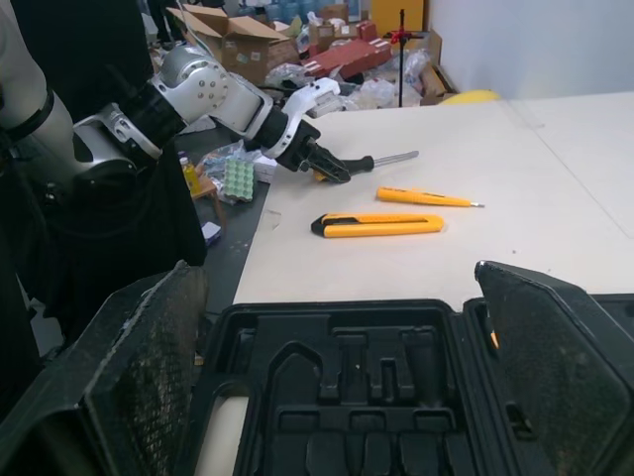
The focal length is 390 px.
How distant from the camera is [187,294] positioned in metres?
0.085

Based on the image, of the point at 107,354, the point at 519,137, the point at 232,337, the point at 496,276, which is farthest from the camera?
the point at 519,137

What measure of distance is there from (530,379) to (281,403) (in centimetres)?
21.6

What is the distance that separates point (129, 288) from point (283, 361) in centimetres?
23.0

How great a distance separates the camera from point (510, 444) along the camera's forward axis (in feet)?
0.716

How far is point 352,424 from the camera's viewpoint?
0.817 ft

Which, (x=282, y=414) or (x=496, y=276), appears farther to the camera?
(x=282, y=414)

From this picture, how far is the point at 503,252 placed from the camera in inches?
14.78

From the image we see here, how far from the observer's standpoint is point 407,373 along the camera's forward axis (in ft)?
0.882

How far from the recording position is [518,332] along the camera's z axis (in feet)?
0.264

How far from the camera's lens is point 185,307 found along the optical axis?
0.082 metres

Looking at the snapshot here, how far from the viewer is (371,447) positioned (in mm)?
234

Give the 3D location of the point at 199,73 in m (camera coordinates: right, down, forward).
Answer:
(-0.110, -0.160, 0.370)

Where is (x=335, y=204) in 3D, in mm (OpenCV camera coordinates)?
(25, -43, 465)

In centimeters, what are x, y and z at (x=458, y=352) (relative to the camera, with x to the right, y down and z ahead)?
(9.9, 7.7, 26.7)

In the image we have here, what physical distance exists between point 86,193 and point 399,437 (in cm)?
33.1

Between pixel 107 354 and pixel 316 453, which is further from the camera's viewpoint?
pixel 316 453

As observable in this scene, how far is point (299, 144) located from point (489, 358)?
30.7 centimetres

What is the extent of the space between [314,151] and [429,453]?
1.104 feet

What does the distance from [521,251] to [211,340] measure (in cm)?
29.8

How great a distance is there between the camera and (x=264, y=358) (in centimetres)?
28.8

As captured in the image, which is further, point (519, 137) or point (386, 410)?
point (519, 137)

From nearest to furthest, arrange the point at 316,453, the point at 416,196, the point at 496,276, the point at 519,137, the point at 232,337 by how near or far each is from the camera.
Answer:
the point at 496,276 → the point at 316,453 → the point at 232,337 → the point at 416,196 → the point at 519,137
